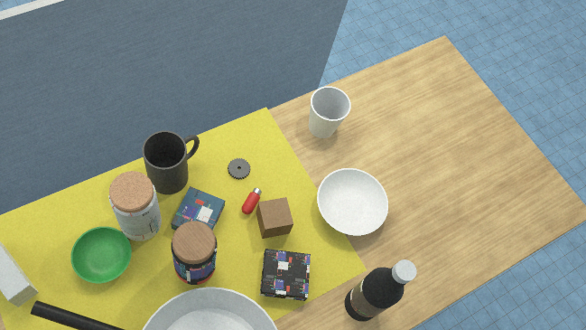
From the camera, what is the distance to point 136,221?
0.827 metres

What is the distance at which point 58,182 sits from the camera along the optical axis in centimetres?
154.1

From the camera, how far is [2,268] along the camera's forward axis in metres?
0.812

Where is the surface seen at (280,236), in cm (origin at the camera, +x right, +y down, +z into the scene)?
(-2.4, 13.3, 96.6)

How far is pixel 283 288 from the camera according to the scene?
2.938 feet

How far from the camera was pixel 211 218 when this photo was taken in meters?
0.932

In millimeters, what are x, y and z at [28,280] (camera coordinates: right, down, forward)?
(-435, 190, 836)

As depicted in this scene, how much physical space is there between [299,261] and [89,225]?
0.381m

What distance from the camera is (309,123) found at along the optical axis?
1.064 m

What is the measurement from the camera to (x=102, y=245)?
90.2cm

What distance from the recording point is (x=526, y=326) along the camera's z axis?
1904 mm

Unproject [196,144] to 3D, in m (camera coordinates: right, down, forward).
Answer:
(-0.179, -0.038, 0.959)

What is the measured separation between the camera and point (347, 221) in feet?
3.267

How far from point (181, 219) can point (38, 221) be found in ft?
0.838

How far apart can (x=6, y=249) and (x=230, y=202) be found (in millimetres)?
397
